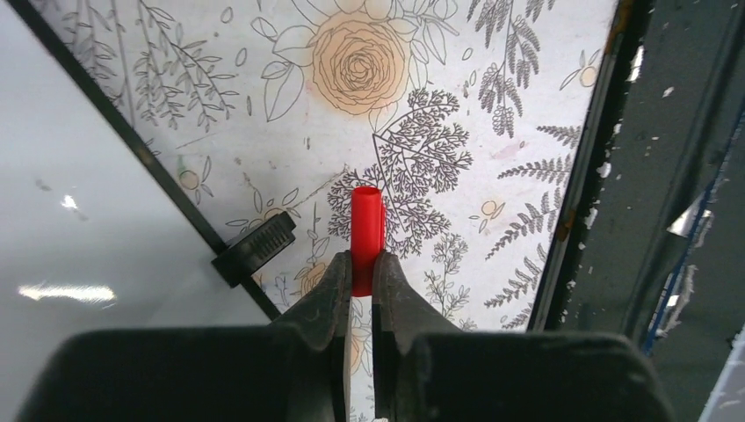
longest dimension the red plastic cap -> 3.8 centimeters
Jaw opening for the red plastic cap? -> 1.2 centimeters
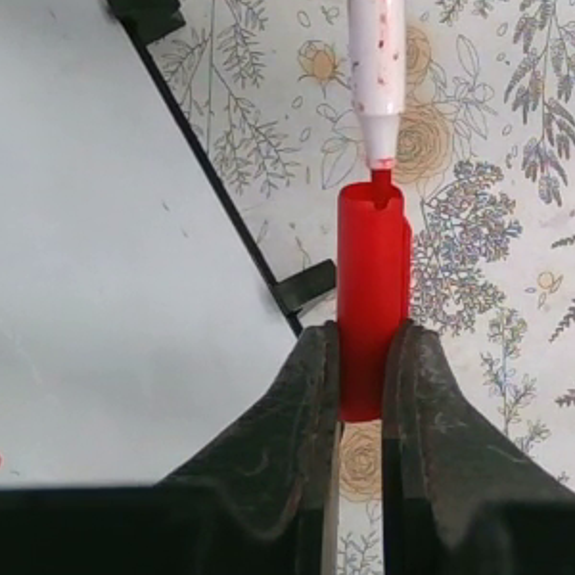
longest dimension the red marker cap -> 3.9 centimeters
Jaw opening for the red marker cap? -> 1.2 centimeters
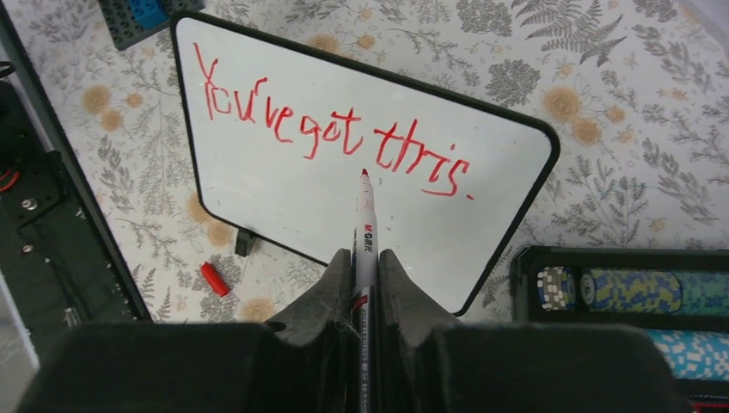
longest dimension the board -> 30.0 centimeters
